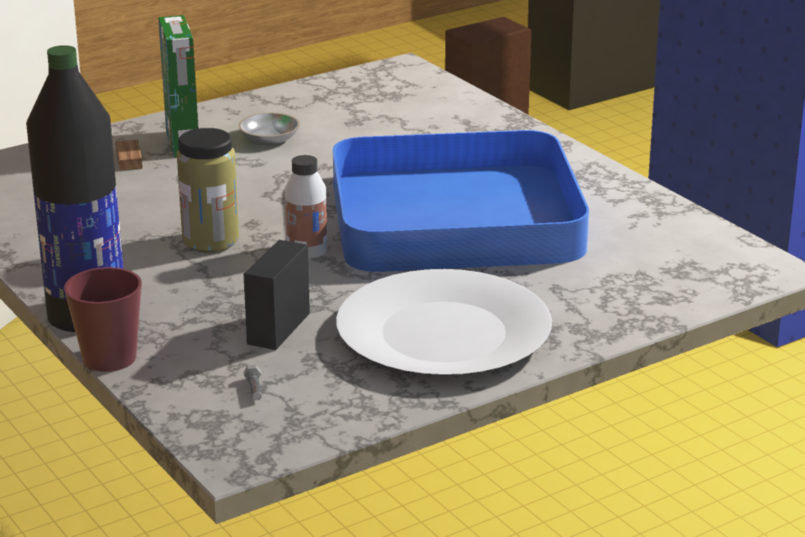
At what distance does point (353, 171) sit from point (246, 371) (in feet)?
1.729

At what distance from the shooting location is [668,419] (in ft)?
10.492

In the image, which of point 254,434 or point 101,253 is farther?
point 101,253

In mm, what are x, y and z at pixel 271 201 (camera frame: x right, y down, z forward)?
(-166, -84, 2236)

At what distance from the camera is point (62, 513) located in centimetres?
294.5

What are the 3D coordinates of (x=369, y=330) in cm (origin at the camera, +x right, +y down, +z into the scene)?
(-3.6, 6.7, 192.5)

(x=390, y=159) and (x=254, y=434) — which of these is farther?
(x=390, y=159)

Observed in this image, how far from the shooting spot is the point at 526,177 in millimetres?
2292

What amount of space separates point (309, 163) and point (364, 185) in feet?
0.738

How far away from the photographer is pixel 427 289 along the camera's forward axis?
6.577ft

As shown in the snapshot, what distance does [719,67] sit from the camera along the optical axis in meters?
3.354

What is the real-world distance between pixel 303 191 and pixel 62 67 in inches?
13.78

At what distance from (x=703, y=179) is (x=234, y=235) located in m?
1.584

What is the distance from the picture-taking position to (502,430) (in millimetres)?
3170

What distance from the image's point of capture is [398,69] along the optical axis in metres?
2.645

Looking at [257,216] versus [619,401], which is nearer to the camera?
[257,216]

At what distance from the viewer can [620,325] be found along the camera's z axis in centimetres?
195.1
